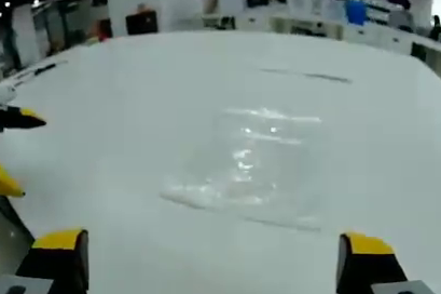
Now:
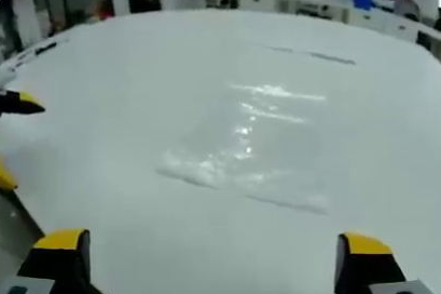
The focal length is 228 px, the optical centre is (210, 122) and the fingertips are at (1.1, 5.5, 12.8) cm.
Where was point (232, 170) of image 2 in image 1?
[232, 193]
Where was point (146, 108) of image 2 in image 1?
[145, 132]
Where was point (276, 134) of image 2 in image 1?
[274, 156]
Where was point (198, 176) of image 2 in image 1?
[198, 199]
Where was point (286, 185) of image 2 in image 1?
[284, 205]
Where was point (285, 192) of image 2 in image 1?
[283, 212]
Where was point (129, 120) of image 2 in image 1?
[129, 143]
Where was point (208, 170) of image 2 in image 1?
[208, 193]
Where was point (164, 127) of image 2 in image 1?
[163, 150]
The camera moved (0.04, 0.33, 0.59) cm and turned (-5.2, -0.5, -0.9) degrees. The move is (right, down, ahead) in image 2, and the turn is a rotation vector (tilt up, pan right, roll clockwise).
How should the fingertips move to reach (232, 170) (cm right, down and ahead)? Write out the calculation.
In image 1: (232, 193)
Lens distortion: small
With the camera's turn undone = (232, 193) rotated by (5.2, 0.5, 0.9) degrees = (233, 171)
Shift in x = 233 - 232 = 1 px, too small to triangulate
Depth ≈ 22.8 cm
Right of the camera = (x - centre x) × depth / focal length = (232 - 210) × 22.8 / 228 = 2.2 cm
Down from the camera = (y - centre y) × depth / focal length = (170 - 122) × 22.8 / 228 = 4.8 cm
Offset = (right, down, depth) - fingertips = (2.2, 4.8, 22.8) - (1.1, 5.5, 12.8) = (1.1, -0.7, 10.0) cm
Between the fingers? no
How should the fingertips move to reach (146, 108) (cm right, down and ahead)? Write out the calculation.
In image 1: (145, 132)
Lens distortion: small
With the camera's turn undone = (145, 132) rotated by (5.2, 0.5, 0.9) degrees = (147, 110)
Shift in y = 110 - 108 = 2 px, too small to triangulate
Depth ≈ 33.7 cm
Right of the camera ≈ -9.7 cm
Down from the camera ≈ -2.1 cm
Offset = (right, down, depth) - fingertips = (-9.7, -2.1, 33.7) - (1.1, 5.5, 12.8) = (-10.8, -7.6, 20.9) cm
Between the fingers? no
